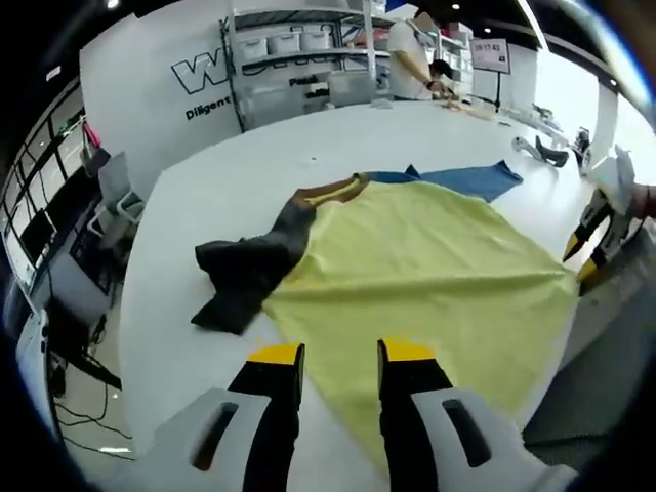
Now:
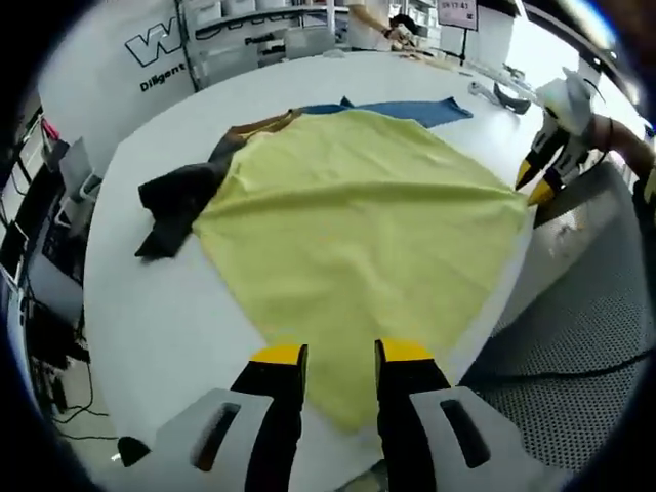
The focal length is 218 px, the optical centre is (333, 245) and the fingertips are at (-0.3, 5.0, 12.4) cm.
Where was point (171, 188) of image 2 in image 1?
[240, 261]
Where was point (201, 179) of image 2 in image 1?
[274, 256]
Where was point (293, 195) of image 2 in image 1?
[377, 287]
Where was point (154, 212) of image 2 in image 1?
[213, 278]
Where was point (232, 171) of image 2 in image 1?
[308, 250]
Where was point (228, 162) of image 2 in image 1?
[305, 241]
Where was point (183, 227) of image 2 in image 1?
[252, 304]
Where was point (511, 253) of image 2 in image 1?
[559, 335]
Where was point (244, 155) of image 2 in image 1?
[319, 230]
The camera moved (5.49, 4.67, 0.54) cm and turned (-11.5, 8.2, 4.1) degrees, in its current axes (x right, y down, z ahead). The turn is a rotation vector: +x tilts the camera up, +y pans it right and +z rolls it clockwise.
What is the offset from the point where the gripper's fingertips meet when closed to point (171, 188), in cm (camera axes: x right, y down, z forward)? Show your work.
Match in image 1: (240, 261)
Lens distortion: too large to triangulate
Depth ≈ 18.6 cm
Right of the camera ≈ -17.9 cm
Down from the camera ≈ -6.4 cm
From the fingertips = (right, down, depth) - fingertips = (-17.9, -6.4, 18.6) - (-0.3, 5.0, 12.4) = (-17.6, -11.4, 6.2) cm
Would closing now pinch that exact spot? no
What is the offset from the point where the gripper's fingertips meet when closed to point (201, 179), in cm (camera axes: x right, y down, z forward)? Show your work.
Match in image 1: (274, 256)
Lens distortion: too large to triangulate
Depth ≈ 19.7 cm
Right of the camera ≈ -14.3 cm
Down from the camera ≈ -7.1 cm
From the fingertips = (right, down, depth) - fingertips = (-14.3, -7.1, 19.7) - (-0.3, 5.0, 12.4) = (-14.0, -12.1, 7.3) cm
Would closing now pinch that exact spot? no
